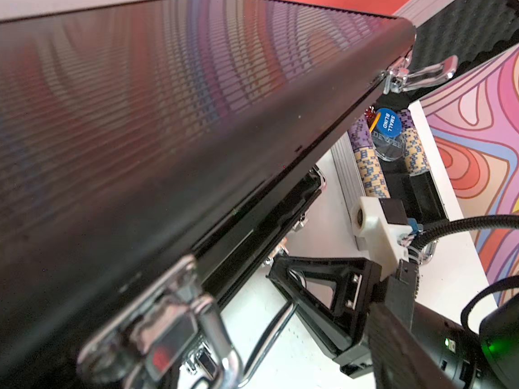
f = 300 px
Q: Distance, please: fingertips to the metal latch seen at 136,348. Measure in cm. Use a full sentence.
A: Right now, the metal latch seen at 136,348 is 4.5 cm from the gripper tips.
